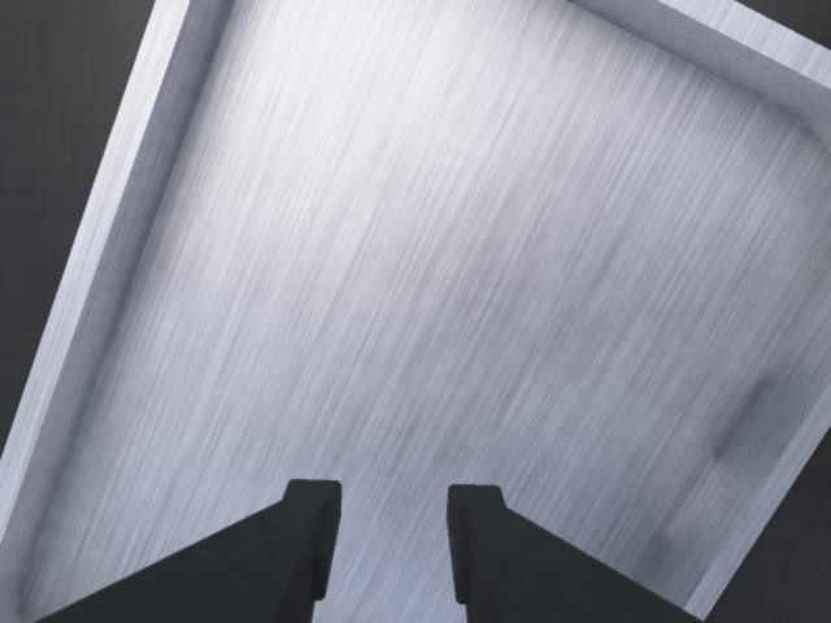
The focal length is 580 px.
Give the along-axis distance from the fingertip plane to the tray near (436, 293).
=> 3.9 cm
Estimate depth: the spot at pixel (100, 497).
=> 15.8 cm
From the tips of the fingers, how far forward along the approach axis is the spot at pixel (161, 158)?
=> 3.3 cm
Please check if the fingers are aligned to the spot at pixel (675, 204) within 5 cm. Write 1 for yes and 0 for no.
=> 0
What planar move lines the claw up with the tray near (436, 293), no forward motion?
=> right by 1.0 cm / up by 3.4 cm
